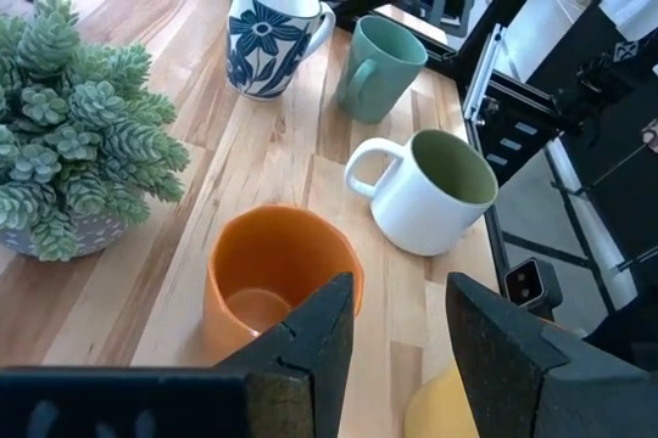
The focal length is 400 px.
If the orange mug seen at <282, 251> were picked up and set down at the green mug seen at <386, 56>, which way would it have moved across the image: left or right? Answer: right
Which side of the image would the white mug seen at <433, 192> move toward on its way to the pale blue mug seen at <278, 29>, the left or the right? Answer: left
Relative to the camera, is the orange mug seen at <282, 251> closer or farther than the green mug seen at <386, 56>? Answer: closer
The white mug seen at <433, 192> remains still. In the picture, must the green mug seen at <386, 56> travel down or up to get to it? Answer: down
